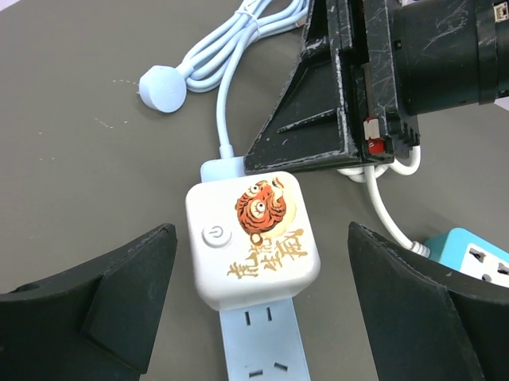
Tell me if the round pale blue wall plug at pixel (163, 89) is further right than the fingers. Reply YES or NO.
NO
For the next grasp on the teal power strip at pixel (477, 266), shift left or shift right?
right
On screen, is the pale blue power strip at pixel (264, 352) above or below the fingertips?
below
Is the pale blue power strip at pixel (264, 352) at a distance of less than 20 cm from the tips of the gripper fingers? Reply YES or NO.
YES
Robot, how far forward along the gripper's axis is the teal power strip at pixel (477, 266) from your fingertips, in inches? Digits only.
0.4
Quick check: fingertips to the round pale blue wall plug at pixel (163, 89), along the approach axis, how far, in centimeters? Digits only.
14.2
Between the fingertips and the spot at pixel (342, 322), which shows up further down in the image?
the spot at pixel (342, 322)
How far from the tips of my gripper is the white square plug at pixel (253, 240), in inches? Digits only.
0.5
